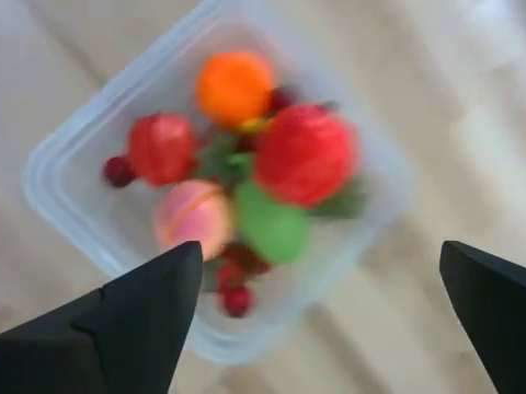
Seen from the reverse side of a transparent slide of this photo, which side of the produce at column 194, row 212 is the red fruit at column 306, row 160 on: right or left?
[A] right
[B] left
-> B
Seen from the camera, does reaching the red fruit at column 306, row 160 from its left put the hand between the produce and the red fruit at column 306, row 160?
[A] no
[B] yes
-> B
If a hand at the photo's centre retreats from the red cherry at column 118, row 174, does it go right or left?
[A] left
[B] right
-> B
